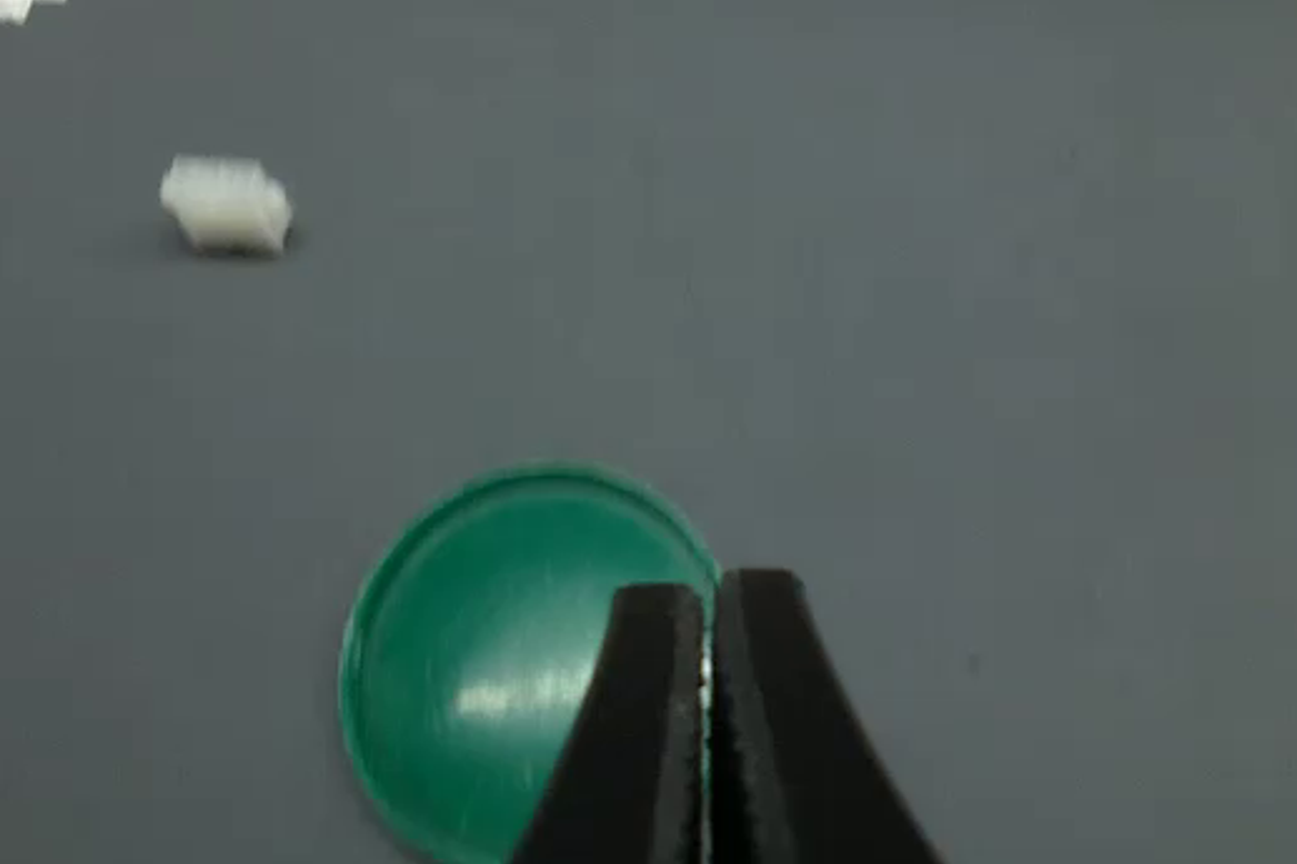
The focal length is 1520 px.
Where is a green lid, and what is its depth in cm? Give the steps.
Position in the image: (474, 629)
Edge pixels: (375, 799), (622, 481)
Span in the image = sqrt((622 - 375)^2 + (799 - 481)^2) = 403 px
Physical span: about 8.5 cm
Depth = focal length * physical span / span in the image = 1520 * 8.5 / 403 = 32.1 cm
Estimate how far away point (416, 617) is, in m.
0.34
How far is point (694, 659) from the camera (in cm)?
9.9
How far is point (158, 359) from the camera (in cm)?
38.4
